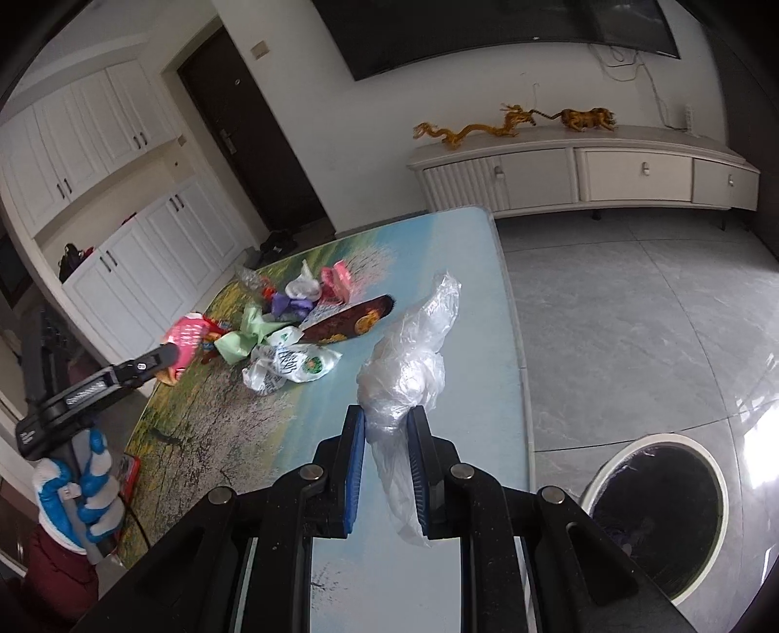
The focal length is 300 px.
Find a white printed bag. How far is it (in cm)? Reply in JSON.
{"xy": [292, 365], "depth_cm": 26.5}
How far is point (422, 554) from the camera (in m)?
0.144
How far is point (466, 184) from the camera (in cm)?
98.0
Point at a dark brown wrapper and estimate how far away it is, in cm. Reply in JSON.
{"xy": [351, 324], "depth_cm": 29.2}
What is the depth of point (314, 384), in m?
0.280
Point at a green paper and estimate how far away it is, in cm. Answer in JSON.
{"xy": [244, 336], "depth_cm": 34.3}
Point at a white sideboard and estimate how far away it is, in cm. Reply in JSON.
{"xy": [584, 171], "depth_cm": 79.4}
